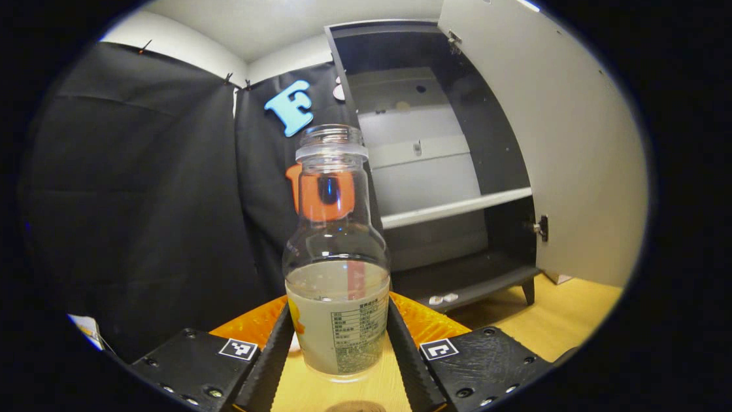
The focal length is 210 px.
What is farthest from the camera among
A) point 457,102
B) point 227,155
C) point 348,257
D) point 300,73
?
point 300,73

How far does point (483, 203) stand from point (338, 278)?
0.318 metres

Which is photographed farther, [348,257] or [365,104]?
[365,104]

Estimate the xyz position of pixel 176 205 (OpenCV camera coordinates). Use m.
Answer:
(-0.669, -0.001, 0.514)

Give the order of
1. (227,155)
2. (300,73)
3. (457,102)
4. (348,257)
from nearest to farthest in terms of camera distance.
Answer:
(348,257) < (457,102) < (227,155) < (300,73)

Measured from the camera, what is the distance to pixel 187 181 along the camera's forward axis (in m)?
0.567

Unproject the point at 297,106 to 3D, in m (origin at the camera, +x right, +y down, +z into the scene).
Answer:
(-0.312, -0.530, 0.835)

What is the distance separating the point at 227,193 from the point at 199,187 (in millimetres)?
129

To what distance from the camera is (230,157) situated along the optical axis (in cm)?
75.7

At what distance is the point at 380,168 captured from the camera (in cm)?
58.6

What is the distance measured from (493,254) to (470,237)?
95mm

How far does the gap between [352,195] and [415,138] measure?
1.823 ft

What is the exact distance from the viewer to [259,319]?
0.314 feet

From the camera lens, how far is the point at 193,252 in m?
0.544

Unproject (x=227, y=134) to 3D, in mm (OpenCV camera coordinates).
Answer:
(-624, -375, 751)

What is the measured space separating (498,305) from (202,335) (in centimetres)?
62.1

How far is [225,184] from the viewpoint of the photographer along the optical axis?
0.723 metres

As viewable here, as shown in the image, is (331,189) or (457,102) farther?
(457,102)

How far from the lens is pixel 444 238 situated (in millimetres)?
556

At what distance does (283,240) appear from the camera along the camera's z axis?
2.521 feet

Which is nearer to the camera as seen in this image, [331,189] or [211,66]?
[331,189]

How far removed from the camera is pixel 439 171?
581mm

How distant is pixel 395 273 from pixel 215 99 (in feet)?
3.693
